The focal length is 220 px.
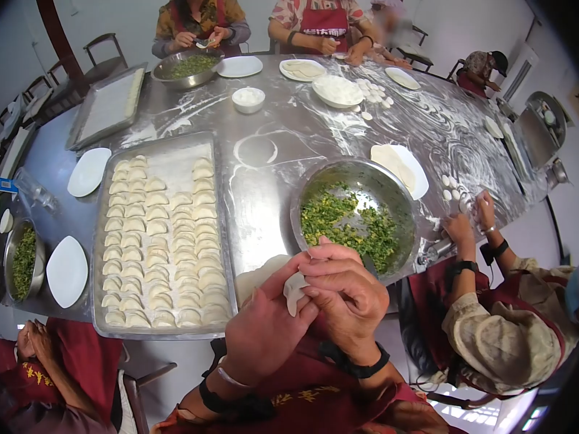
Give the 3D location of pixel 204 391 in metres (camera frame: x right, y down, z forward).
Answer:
(-0.104, 0.230, 0.207)

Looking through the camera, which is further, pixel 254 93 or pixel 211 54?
pixel 211 54

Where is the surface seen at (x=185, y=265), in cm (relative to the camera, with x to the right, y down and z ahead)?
(-20.4, 9.8, 40.0)

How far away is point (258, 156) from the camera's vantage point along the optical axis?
555 mm

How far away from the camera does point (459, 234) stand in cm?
43.6

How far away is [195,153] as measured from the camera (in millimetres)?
532

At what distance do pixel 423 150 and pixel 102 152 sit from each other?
106.1 cm

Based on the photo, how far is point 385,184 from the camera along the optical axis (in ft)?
1.602

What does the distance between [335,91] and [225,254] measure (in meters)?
0.596

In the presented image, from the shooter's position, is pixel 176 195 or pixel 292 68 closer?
pixel 176 195

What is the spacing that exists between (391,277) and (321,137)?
42.2 centimetres

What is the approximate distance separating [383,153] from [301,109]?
0.951 ft

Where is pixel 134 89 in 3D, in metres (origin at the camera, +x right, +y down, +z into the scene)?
(-0.602, -0.511, 0.611)

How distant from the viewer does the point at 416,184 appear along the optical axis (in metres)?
0.557

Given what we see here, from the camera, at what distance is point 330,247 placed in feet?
0.726

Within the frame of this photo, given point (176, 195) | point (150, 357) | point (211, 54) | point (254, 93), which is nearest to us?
point (176, 195)

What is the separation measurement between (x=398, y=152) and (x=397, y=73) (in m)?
0.634

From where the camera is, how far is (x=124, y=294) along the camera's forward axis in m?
0.371

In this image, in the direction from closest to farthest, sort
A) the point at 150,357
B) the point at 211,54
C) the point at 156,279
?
the point at 156,279 < the point at 211,54 < the point at 150,357

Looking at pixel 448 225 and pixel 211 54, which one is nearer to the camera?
pixel 448 225

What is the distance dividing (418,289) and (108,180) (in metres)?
0.941

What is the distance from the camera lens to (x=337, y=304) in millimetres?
210

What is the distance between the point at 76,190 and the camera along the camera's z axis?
17.77 inches
